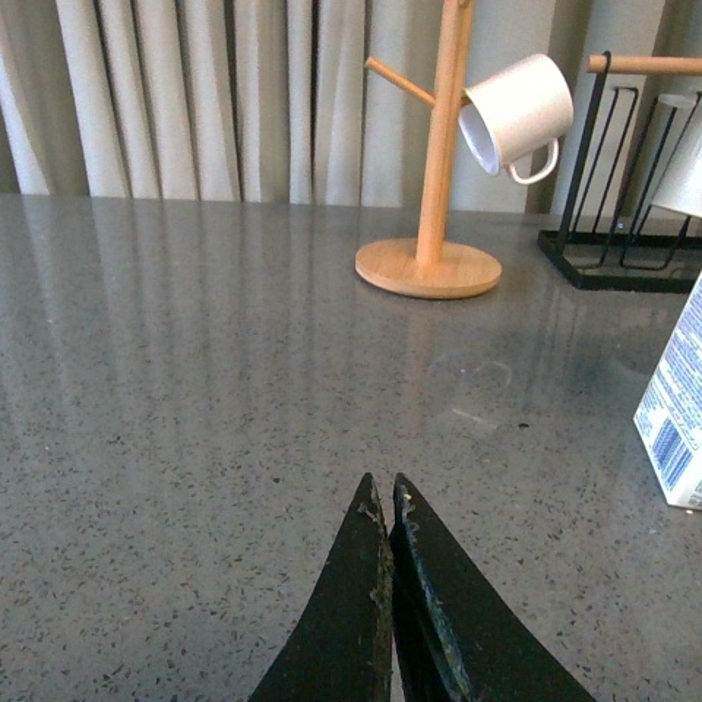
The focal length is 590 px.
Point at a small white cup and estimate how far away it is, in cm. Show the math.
Location: (516, 113)
Endpoints: (473, 150), (571, 98)
Apparent size = sqrt((571 - 473)^2 + (150 - 98)^2) = 111 px
Actual size ≈ 8.7 cm
Depth = focal length * actual size / apparent size = 590 * 8.7 / 111 = 46.2 cm
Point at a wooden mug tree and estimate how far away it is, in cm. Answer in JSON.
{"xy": [426, 266], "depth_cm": 50.5}
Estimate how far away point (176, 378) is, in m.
0.354
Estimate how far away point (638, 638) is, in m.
0.206
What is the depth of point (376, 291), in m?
0.489
